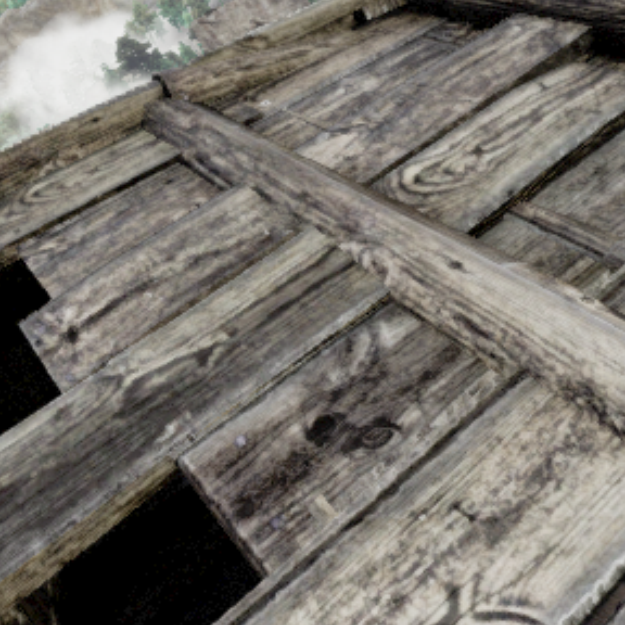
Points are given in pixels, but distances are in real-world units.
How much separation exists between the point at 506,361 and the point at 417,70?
7.72 feet

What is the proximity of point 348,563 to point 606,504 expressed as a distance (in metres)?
0.70

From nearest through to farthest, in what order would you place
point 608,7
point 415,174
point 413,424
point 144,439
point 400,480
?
1. point 400,480
2. point 413,424
3. point 144,439
4. point 415,174
5. point 608,7

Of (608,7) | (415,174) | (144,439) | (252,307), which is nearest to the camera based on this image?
(144,439)

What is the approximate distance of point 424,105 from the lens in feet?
11.4

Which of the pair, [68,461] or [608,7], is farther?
[608,7]

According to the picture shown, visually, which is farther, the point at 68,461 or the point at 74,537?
the point at 68,461

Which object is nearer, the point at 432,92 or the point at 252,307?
the point at 252,307

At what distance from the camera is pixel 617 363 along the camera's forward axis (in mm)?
2008

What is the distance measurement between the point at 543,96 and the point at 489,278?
1.38 metres

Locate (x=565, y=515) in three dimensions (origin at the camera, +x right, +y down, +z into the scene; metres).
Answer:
(0.67, 0.53, 1.85)

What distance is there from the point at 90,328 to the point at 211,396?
75 centimetres

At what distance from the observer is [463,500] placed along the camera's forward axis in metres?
1.97

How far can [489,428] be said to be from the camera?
210 cm

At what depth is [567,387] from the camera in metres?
2.08

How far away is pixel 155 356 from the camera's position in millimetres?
2757

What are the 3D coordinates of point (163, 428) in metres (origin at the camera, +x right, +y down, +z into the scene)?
(-0.50, 0.38, 2.50)

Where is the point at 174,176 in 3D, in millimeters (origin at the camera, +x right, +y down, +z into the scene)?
(-726, -746, 3762)

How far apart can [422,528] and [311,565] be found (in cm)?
31

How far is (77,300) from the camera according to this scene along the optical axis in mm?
3140

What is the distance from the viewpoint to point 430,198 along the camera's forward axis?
2949 millimetres

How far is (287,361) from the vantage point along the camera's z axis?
2.55 m

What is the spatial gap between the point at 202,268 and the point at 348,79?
1761 millimetres
